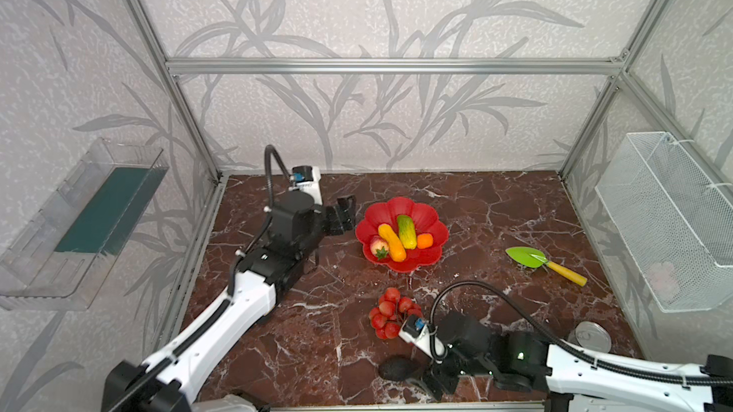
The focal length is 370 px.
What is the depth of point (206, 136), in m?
1.153
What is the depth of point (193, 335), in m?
0.456
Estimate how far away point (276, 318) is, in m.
0.921
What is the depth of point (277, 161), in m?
0.653
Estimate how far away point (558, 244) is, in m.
1.065
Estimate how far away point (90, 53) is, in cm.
73.9
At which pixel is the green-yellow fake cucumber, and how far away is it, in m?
(406, 226), 1.044 m
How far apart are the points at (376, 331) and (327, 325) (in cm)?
12.5
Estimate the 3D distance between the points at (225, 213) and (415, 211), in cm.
58.5
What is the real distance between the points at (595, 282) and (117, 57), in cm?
129.1
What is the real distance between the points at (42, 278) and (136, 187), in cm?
20.9
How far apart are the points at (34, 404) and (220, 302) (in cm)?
42.9
